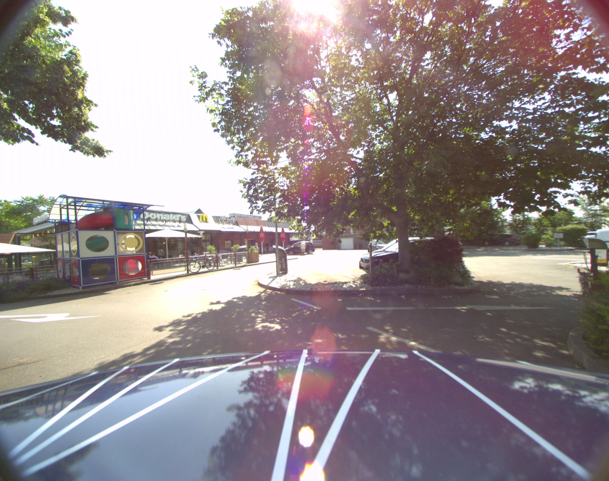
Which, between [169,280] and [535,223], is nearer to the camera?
[169,280]

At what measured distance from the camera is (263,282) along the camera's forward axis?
372 inches

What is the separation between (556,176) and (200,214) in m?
27.1

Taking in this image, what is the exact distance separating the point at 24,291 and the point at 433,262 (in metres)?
16.1

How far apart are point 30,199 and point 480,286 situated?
45210 mm

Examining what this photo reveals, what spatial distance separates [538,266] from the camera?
1178 cm

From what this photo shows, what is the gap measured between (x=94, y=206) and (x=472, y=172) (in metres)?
13.9

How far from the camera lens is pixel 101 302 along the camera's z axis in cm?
760

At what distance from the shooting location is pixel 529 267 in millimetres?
11865

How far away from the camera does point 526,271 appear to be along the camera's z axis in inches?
422

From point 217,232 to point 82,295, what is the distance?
16.4 meters

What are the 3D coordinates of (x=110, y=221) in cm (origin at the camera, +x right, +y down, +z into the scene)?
(-914, -99, 1003)

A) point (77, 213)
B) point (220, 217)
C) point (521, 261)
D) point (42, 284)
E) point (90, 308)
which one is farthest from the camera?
point (220, 217)

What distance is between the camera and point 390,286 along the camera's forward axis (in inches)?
285

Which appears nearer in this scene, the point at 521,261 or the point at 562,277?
the point at 562,277

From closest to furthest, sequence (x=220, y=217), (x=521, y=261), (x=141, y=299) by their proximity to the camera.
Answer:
(x=141, y=299) → (x=521, y=261) → (x=220, y=217)

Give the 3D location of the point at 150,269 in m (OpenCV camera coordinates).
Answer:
(-7.94, 1.37, 10.97)

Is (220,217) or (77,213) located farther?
(220,217)

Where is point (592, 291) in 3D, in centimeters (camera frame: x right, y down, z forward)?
(374, 63, 279)

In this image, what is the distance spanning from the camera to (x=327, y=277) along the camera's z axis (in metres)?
10.9

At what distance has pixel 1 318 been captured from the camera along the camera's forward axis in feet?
20.3

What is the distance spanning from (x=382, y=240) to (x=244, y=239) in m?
24.2

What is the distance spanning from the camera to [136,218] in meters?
13.3
